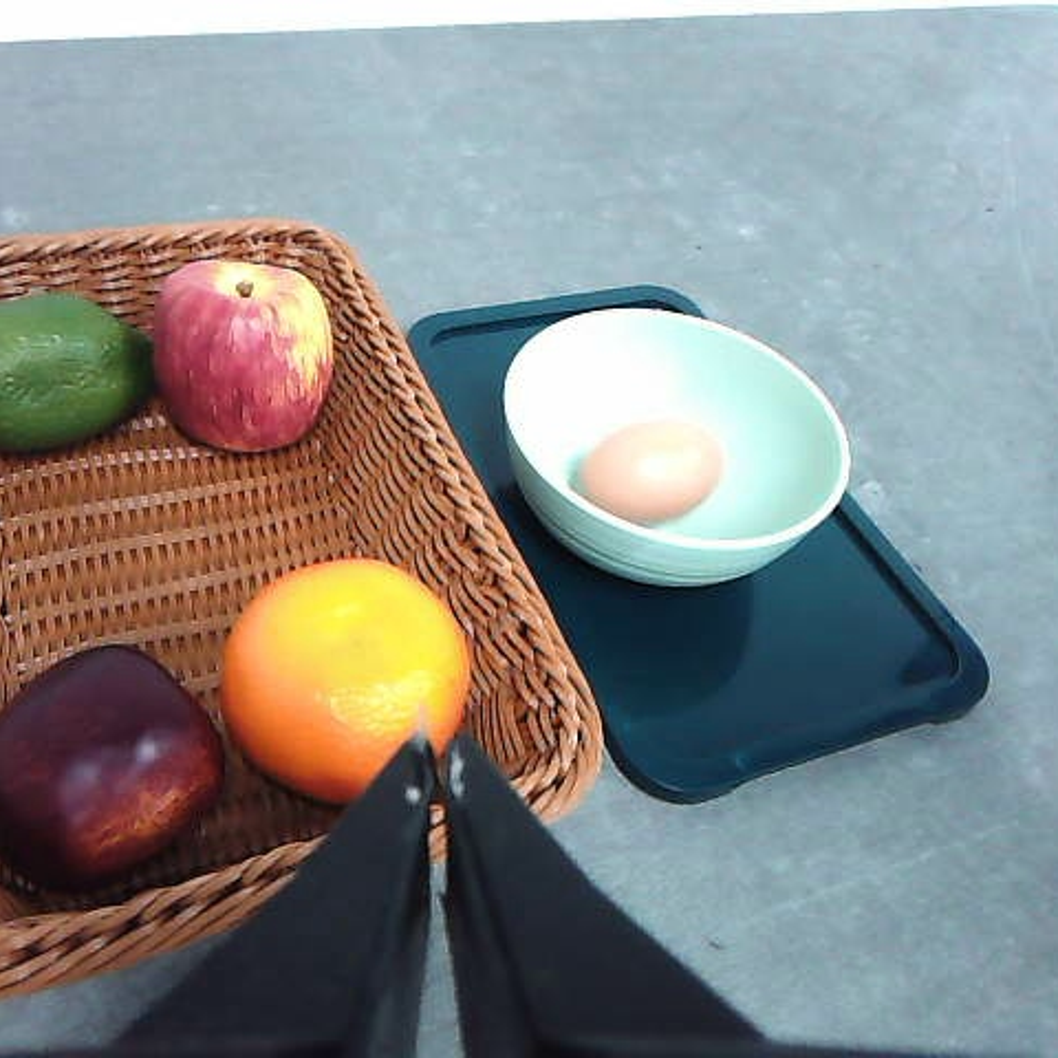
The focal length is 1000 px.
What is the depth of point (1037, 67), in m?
0.854
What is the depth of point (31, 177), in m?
0.556
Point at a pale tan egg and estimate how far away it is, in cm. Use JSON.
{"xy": [651, 472], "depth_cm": 42.4}
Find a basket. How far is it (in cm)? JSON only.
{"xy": [1, 563], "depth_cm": 36.7}
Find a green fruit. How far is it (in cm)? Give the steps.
Position in the image: (34, 373)
Opposite edges: (37, 294), (37, 448)
Apparent size = 448 - 294 = 154 px
True size: about 5.8 cm
Depth = focal length * true size / apparent size = 1000 * 5.8 / 154 = 37.7 cm
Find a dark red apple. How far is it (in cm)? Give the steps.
Position in the image: (98, 765)
Opposite edges: (19, 692), (162, 848)
Apparent size = sqrt((162 - 19)^2 + (848 - 692)^2) = 212 px
True size: about 5.8 cm
Depth = focal length * true size / apparent size = 1000 * 5.8 / 212 = 27.4 cm
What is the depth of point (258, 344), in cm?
37.1
